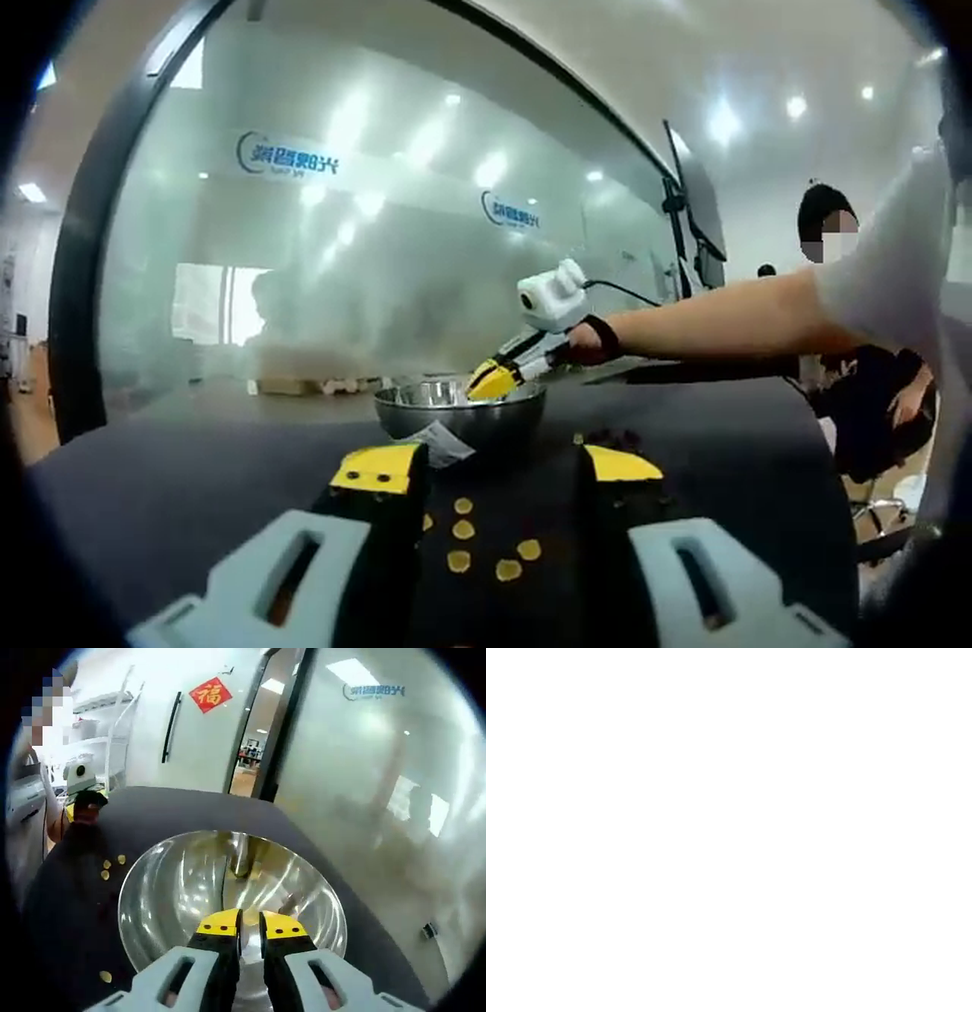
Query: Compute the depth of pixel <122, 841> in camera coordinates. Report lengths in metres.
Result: ~0.242 metres
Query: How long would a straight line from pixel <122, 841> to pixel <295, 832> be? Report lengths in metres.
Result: ~0.473 metres
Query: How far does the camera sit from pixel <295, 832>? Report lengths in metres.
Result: ~0.498 metres
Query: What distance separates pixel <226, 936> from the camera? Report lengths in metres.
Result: ~0.070 metres
